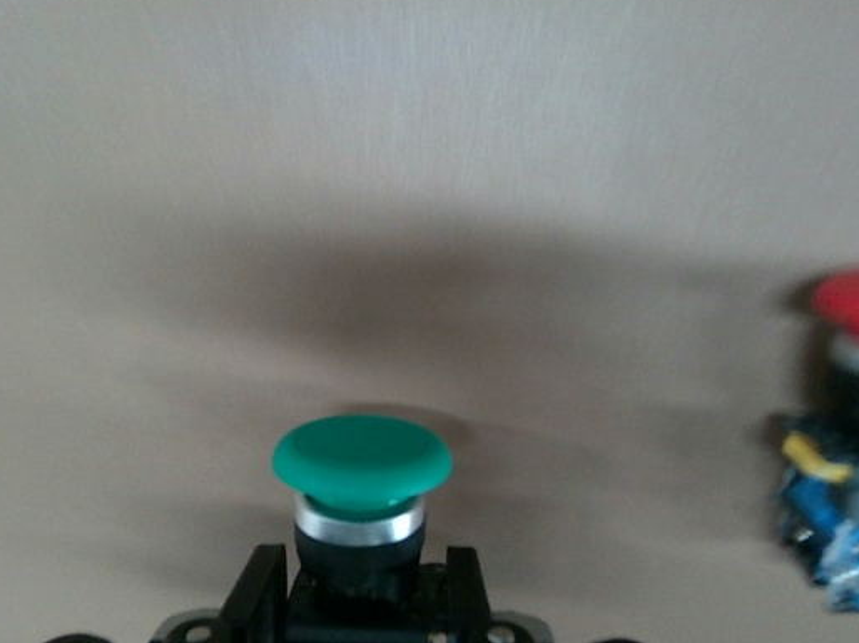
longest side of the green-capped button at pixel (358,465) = 1.6 inches.
